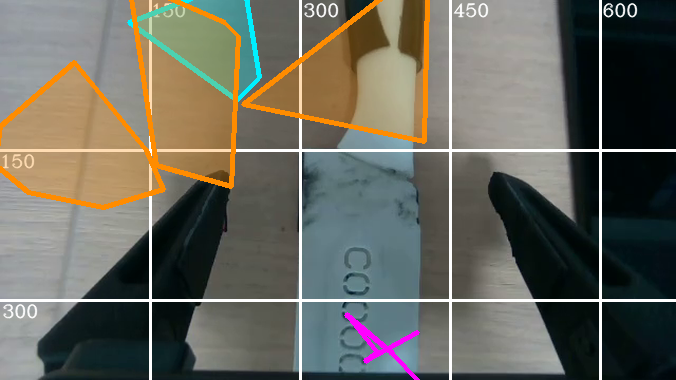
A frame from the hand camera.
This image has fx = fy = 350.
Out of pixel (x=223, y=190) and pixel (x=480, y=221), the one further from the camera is pixel (x=480, y=221).
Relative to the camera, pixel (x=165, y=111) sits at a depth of 141 mm.
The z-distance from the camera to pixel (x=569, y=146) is 139 mm.
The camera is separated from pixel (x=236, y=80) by 142 mm.
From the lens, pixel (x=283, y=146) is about 140 mm away.
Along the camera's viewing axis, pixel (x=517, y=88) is 142 mm out.
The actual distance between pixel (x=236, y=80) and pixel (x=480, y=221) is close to 114 mm.
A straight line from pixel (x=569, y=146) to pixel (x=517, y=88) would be 32 mm long.
